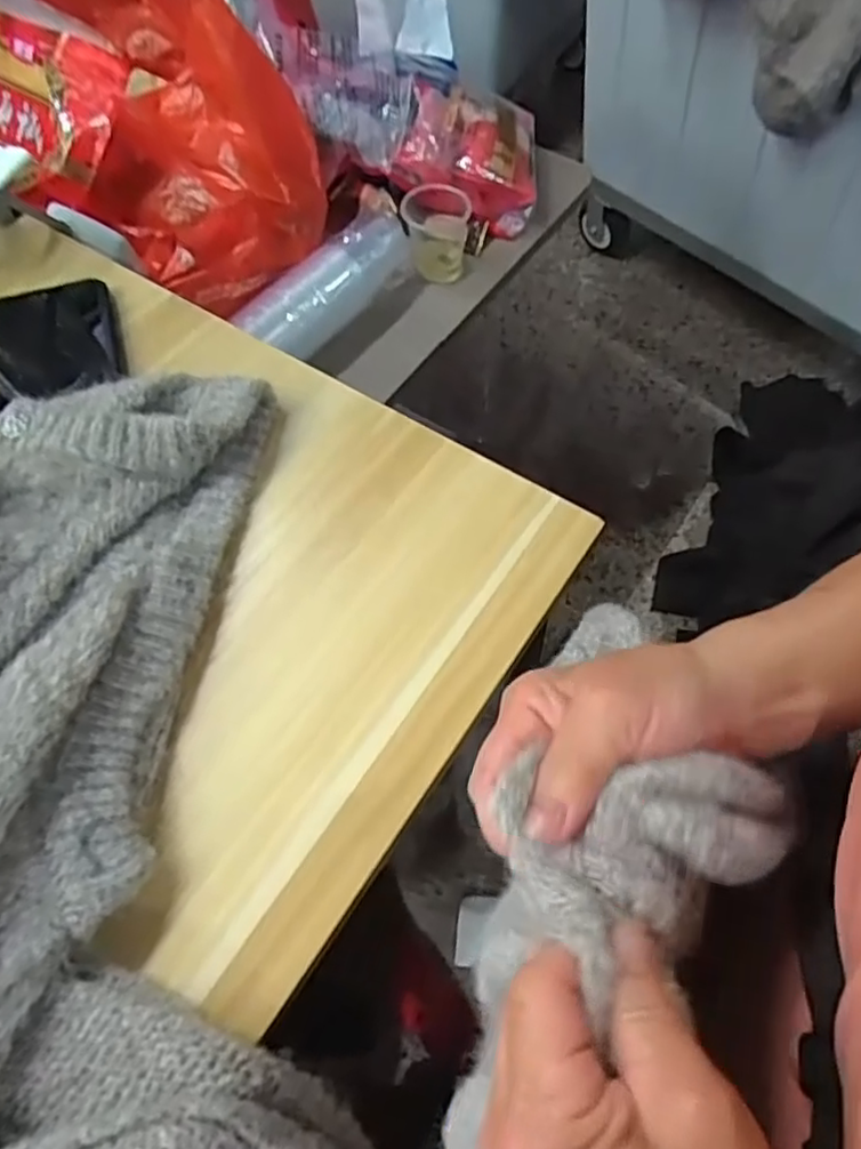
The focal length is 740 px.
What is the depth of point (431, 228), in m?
0.726
